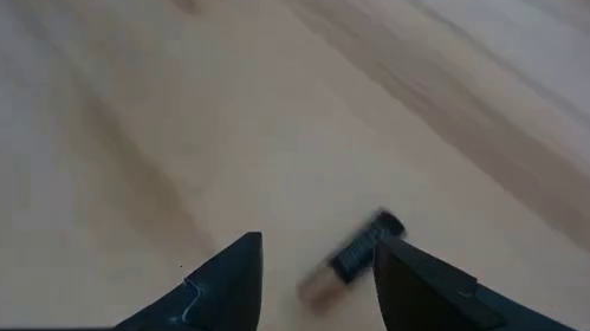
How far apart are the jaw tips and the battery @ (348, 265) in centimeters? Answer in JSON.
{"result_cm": 5.5}

